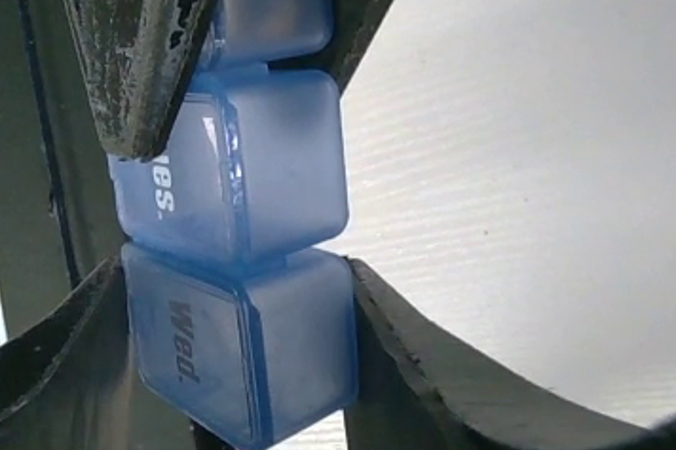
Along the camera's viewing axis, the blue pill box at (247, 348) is 10.4 centimeters out.
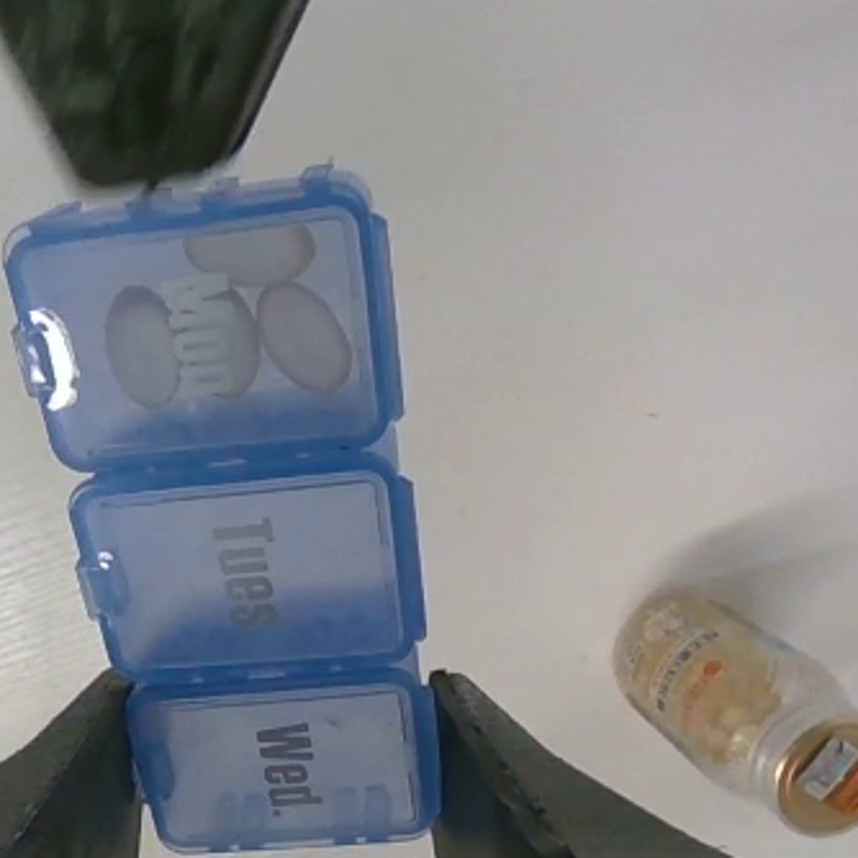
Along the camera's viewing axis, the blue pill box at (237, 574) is 11.8 centimeters out.
